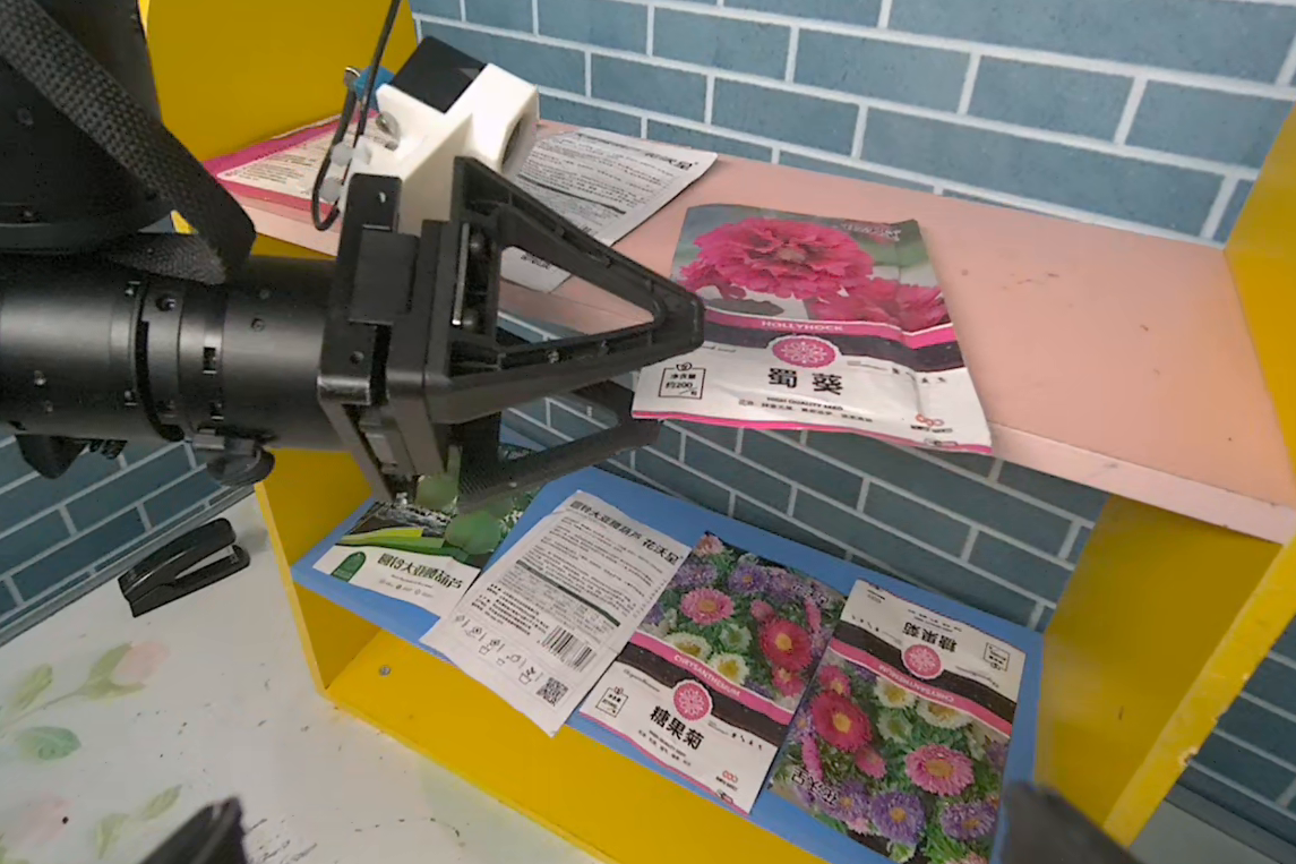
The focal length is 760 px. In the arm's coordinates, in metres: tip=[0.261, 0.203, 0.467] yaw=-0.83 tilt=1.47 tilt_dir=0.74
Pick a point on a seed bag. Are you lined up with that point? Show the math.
Seed bag: pixel (815, 319)
Spot straight below the gripper: below the picture
Gap right in the picture ≈ 0.082 m
Gap up in the picture ≈ 0.215 m
Picture right, in the arm's axes = (cos(yaw), sin(yaw)) = (cos(-0.83), sin(-0.83)) = (0.675, -0.738)
Picture up, in the arm's axes = (-sin(yaw), cos(yaw)) = (0.738, 0.675)
Move = gap right * picture right + gap up * picture up = 0.082 * (0.675, -0.738) + 0.215 * (0.738, 0.675) = (0.214, 0.085) m
Target = tip + move = (0.261, 0.203) + (0.214, 0.085) = (0.475, 0.288) m
Distance to move = sqrt(0.214^2 + 0.085^2) = 0.230 m
Lined up (within 0.02 m)? 0.230 >= 0.02, so no
